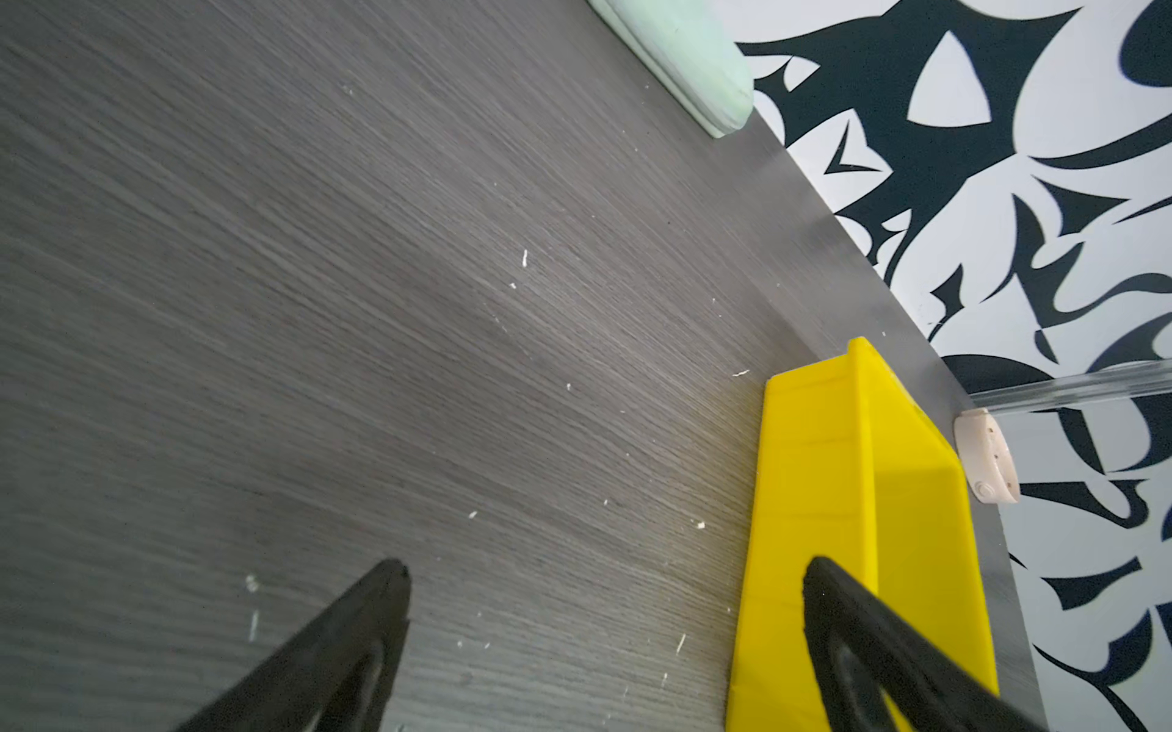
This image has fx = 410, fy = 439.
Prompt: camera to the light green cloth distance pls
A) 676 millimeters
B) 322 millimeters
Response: B

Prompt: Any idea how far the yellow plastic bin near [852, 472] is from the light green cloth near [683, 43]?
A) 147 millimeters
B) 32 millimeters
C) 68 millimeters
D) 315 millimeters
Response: D

